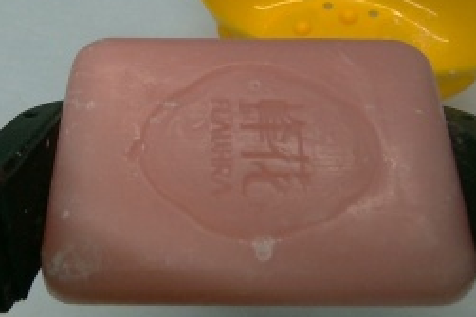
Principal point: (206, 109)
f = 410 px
Prompt: What are the camera-frame x, y, z coordinates of the pink soap bar, in mm? The axes are x right, y up, z backward.
Response: (9, -14, -74)

